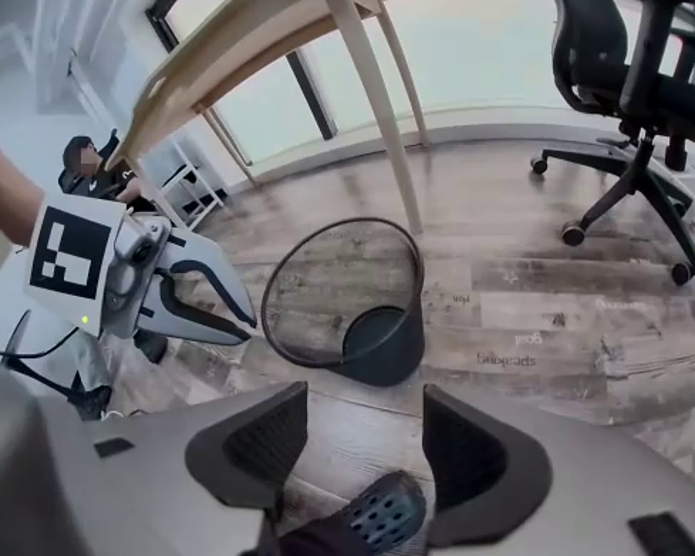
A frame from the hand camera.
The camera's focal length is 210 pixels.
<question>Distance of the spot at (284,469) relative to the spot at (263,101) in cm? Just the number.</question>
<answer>197.8</answer>
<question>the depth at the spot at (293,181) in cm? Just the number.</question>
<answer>131.0</answer>
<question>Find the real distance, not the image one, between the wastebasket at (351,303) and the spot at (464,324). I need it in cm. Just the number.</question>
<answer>29.4</answer>
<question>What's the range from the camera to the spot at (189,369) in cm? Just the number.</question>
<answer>66.6</answer>
